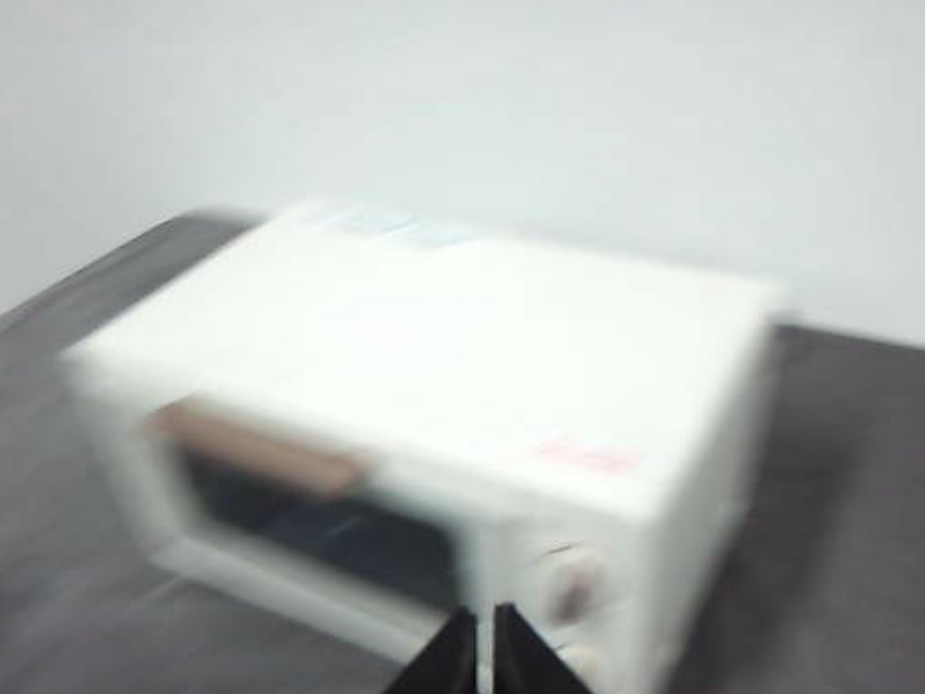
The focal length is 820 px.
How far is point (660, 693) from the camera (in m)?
0.506
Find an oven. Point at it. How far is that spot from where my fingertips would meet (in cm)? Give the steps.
Where the fingertips would meet: pixel (487, 633), depth ≈ 12.3 cm
Oven: pixel (448, 459), depth ≈ 38.7 cm
Ahead = object depth − fingertip depth = 38.7 − 12.3 = 26.4 cm
Right of the fingertips ≈ -1.6 cm
Down from the fingertips ≈ -1.9 cm
Total distance = √(ahead² + right² + down²) = √(26.4² + (-1.6)² + (-1.9)²) = 26.5 cm
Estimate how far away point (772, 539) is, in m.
0.592
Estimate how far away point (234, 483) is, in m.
0.514
